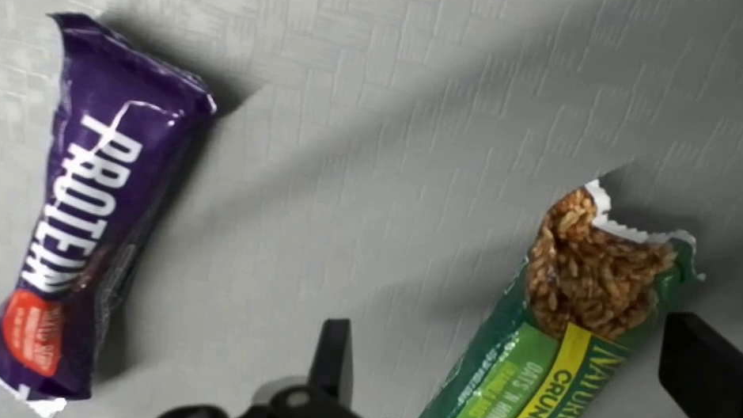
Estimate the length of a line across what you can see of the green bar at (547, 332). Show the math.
Physical size ≈ 4.1 cm
Edge pixels: (498, 301), (613, 373)
Apparent size = √((613 − 498)² + (373 − 301)²) = 136 px
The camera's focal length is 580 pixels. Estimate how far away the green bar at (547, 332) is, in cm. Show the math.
Depth = focal length × physical size ÷ apparent size = 580 × 4.1 ÷ 136 = 17.5 cm
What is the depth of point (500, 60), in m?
0.162
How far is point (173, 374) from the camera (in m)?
0.230
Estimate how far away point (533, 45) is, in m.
0.160
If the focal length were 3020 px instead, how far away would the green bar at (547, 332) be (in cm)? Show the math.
Depth = focal length × physical size ÷ apparent size = 3020 × 4.1 ÷ 136 = 91.0 cm
